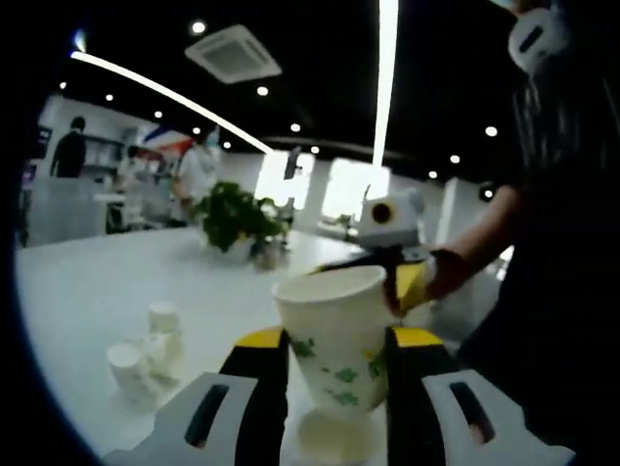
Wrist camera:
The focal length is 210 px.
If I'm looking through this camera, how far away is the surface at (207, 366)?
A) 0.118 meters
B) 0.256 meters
B)
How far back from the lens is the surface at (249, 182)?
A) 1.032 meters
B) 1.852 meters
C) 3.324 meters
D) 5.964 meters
D)
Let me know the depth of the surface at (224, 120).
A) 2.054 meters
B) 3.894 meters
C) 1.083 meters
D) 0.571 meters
B)
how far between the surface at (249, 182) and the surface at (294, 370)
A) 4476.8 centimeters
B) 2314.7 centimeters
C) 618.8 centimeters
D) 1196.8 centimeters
C)
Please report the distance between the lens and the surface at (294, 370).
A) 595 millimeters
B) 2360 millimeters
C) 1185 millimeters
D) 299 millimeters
D)
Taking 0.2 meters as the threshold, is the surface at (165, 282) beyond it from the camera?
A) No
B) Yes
B)
